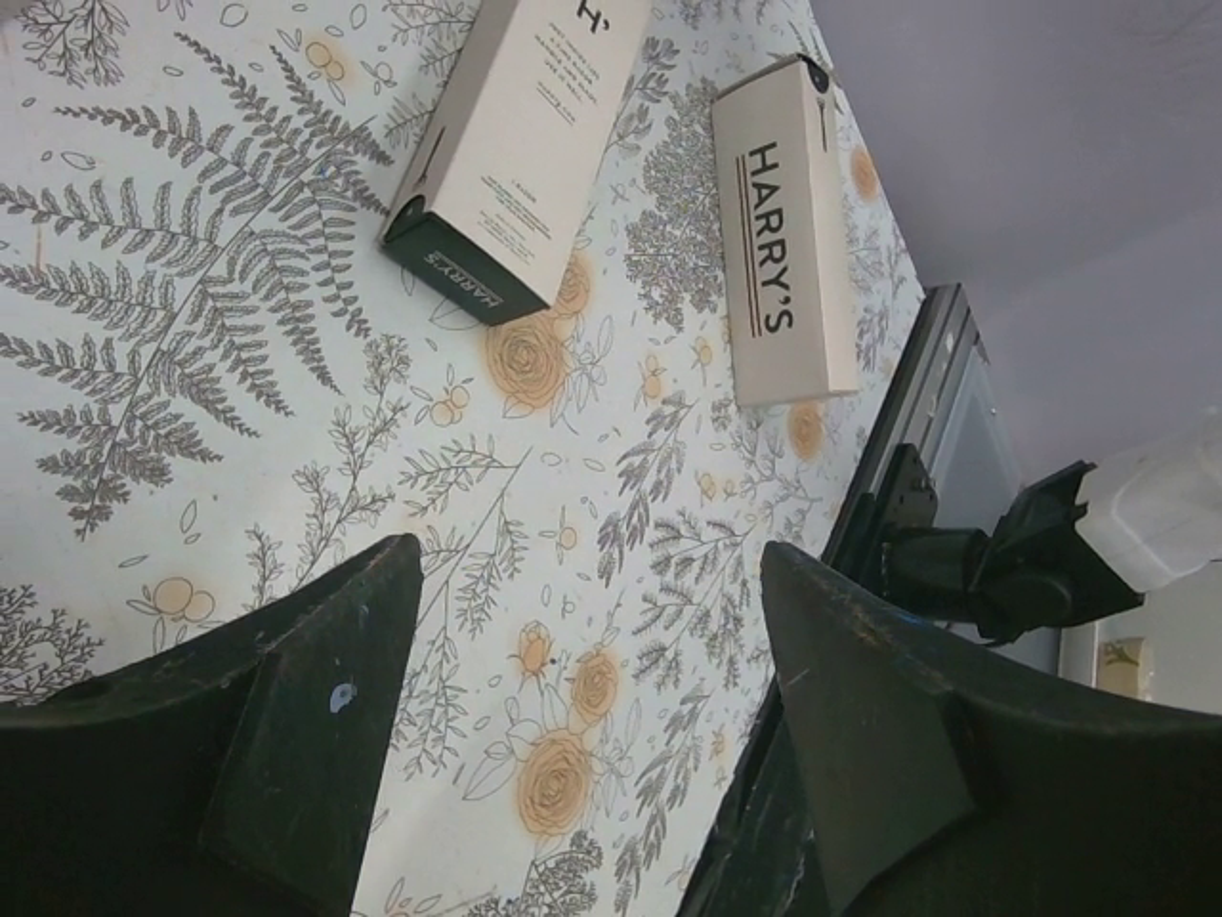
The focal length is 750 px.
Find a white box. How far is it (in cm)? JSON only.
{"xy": [774, 123], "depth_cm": 37.4}
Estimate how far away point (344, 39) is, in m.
0.252
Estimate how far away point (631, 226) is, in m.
0.352
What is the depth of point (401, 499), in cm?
25.8
